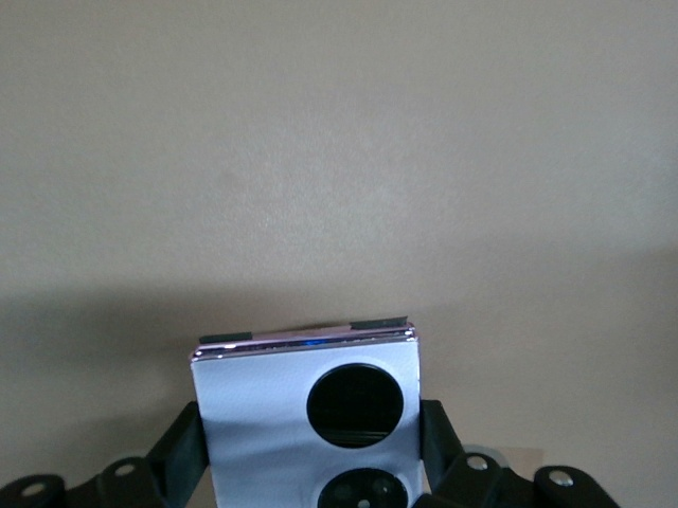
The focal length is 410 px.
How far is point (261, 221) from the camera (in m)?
0.176
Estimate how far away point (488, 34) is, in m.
0.201
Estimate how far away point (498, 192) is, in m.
0.202
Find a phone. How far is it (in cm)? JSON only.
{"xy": [309, 412], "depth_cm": 13.6}
